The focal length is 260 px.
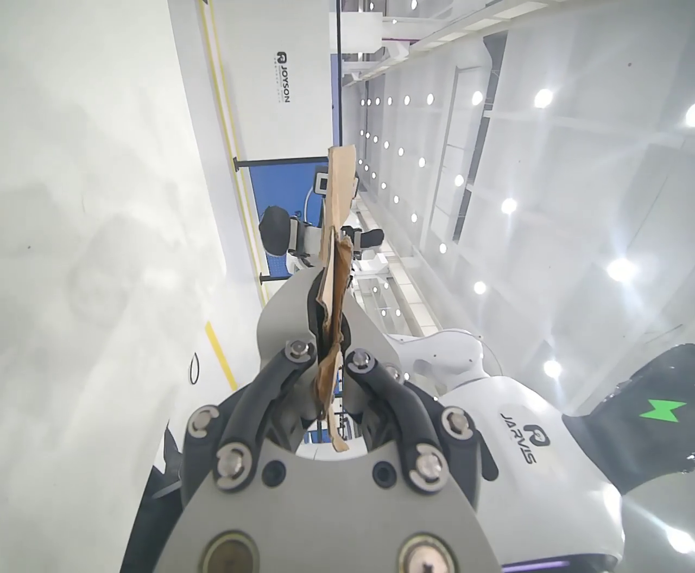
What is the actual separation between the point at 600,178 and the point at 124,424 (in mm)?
5033

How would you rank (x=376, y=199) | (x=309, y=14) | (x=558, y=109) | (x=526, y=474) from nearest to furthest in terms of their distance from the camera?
(x=526, y=474) < (x=309, y=14) < (x=558, y=109) < (x=376, y=199)

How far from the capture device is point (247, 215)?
3.04 metres

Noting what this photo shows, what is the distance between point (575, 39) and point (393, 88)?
180.80 inches

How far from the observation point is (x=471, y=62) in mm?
4516

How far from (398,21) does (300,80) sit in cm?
415.4

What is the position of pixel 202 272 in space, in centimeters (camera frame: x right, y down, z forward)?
(-25.8, -3.7, 51.2)

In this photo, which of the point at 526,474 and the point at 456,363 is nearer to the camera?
the point at 526,474

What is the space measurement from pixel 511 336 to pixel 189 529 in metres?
5.65

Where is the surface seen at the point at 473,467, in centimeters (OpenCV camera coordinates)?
(3.4, 4.2, 6.0)

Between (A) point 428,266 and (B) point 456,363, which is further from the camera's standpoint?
(A) point 428,266

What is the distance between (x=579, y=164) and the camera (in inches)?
131.62

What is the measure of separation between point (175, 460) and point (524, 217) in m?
5.32

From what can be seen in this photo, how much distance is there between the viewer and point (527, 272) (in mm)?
4248

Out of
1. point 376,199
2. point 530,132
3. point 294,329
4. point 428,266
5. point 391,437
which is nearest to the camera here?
point 391,437

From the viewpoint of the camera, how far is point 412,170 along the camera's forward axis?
6.63m

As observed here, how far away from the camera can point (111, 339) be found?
0.27m

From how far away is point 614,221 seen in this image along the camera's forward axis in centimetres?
309.6

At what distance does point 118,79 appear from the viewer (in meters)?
0.28

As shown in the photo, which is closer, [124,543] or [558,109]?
[124,543]

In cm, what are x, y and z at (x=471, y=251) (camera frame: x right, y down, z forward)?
(288.3, -82.6, 530.6)

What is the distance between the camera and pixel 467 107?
4.81 m

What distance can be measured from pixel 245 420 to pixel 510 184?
559.7cm
